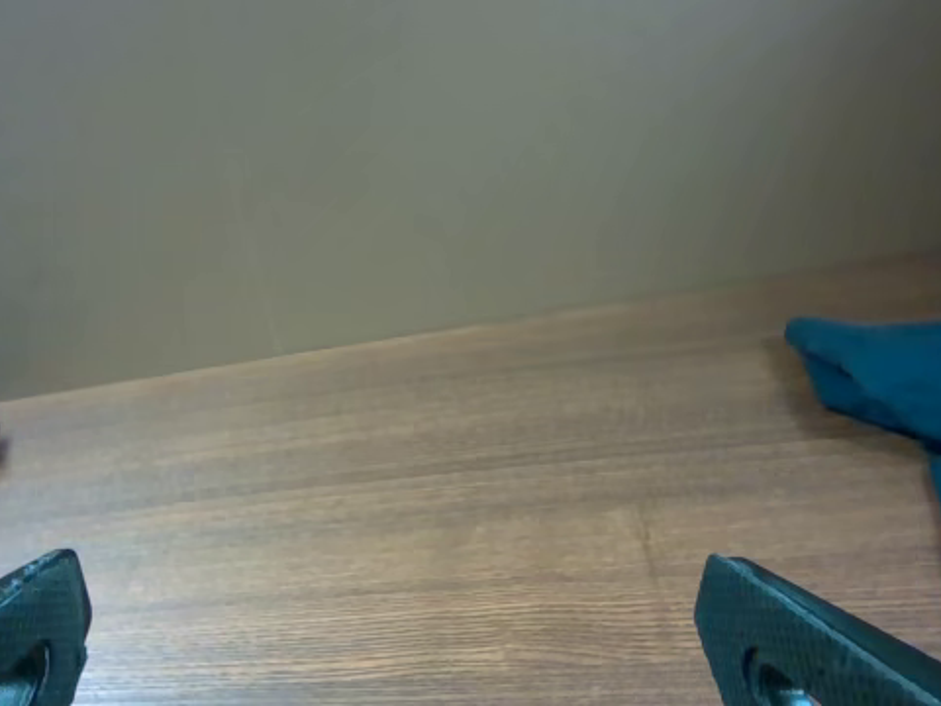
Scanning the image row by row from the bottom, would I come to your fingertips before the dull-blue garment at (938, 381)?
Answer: yes
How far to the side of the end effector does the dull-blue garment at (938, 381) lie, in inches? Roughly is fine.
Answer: right: 11 inches
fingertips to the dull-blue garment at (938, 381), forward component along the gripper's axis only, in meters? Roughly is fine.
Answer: 0.23 meters
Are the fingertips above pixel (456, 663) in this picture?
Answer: yes
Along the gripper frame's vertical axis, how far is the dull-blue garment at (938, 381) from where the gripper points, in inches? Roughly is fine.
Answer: down: 3 inches
